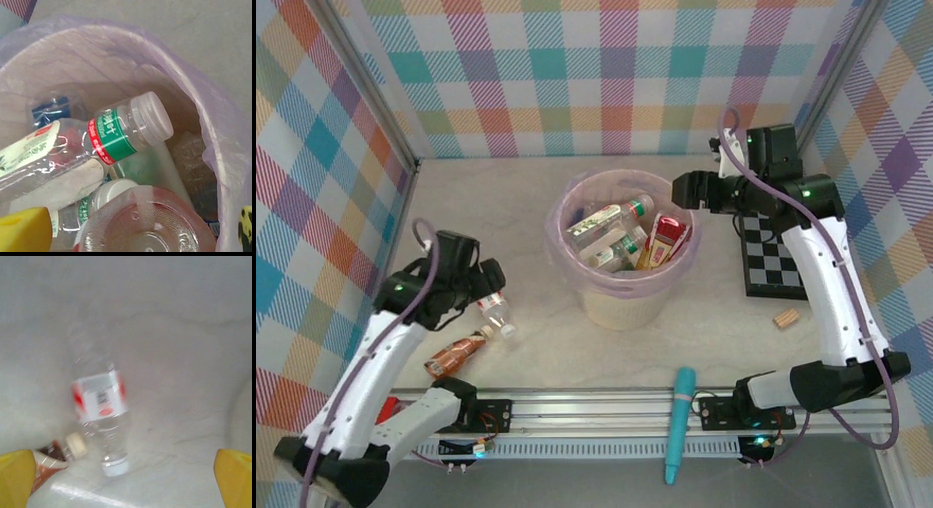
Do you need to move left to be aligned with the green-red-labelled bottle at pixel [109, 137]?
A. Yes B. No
A
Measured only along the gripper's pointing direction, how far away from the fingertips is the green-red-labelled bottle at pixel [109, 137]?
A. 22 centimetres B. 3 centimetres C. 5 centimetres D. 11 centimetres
D
